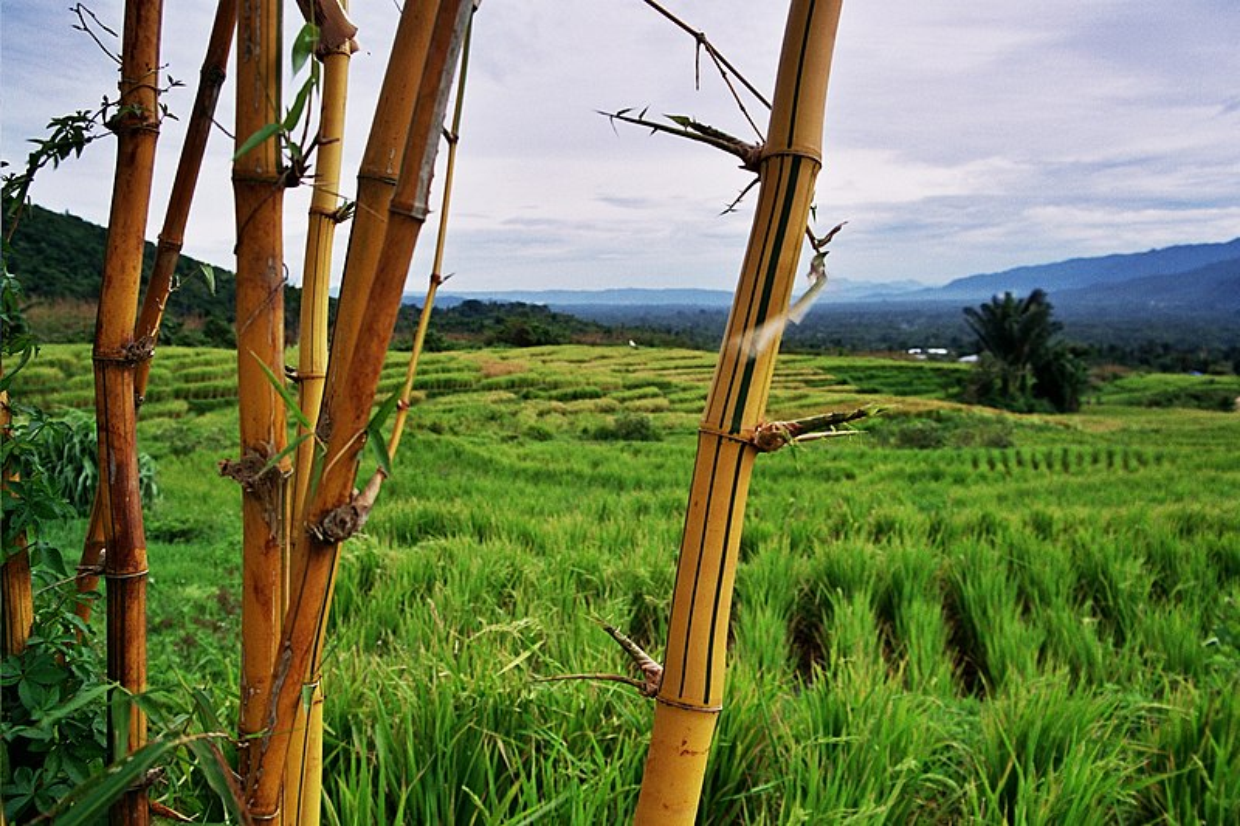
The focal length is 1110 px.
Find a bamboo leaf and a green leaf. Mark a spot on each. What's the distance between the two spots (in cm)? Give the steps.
Bamboo leaf: pixel (284, 394), depth ≈ 153.1 cm
Green leaf: pixel (378, 433), depth ≈ 159.2 cm
Offset across the image ≈ 13.0 cm
Depth offset = 159.2 - 153.1 = 6.1 cm
Total distance = sqrt(offset across the image^2 + depth offset^2) = sqrt(13.0^2 + 6.1^2) = 14.4 cm
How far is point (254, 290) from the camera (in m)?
1.943
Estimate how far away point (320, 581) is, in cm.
173.8
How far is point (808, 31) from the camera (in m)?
1.835
